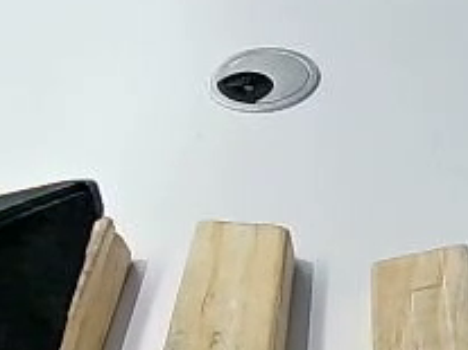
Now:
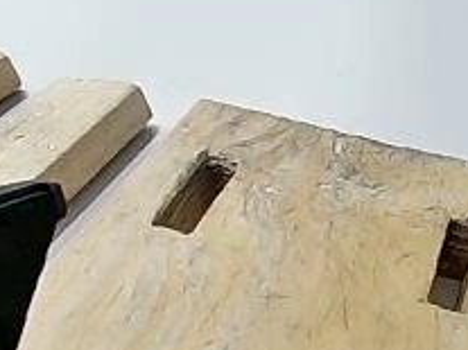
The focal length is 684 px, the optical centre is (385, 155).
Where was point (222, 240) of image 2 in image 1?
out of view
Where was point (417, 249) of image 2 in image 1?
out of view
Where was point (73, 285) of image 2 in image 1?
out of view
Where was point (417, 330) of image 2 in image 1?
out of view
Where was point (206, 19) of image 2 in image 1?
out of view
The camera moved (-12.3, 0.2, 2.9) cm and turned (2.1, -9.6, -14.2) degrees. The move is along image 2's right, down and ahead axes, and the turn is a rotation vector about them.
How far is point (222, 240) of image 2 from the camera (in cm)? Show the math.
In image 1: out of view, so can't triangulate
Estimated depth: about 20.7 cm
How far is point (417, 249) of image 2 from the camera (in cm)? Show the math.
In image 1: out of view, so can't triangulate
Estimated depth: about 20.9 cm
